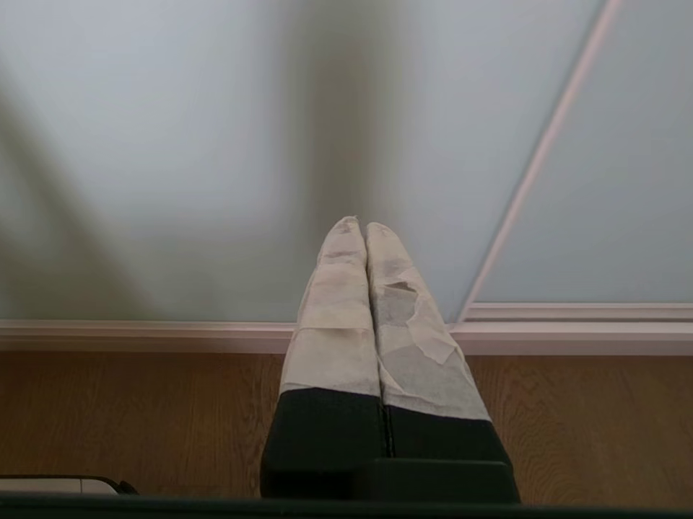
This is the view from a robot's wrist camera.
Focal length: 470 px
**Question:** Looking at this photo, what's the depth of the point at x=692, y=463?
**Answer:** 80.4 cm

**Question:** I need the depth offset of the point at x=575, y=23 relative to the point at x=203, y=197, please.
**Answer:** -14.4 cm

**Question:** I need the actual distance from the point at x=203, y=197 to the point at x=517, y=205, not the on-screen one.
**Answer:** 36.0 cm

